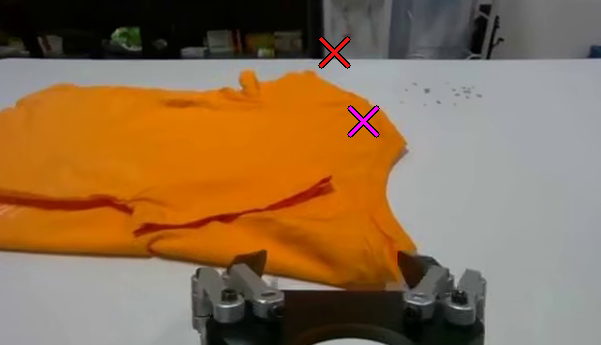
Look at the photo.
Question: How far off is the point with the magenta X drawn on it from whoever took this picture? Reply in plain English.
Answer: Its depth is about 40.8 cm.

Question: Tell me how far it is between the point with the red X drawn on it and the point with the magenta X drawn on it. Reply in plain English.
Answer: Close to 131.1 cm.

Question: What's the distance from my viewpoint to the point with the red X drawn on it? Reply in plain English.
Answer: That's 162.1 cm.

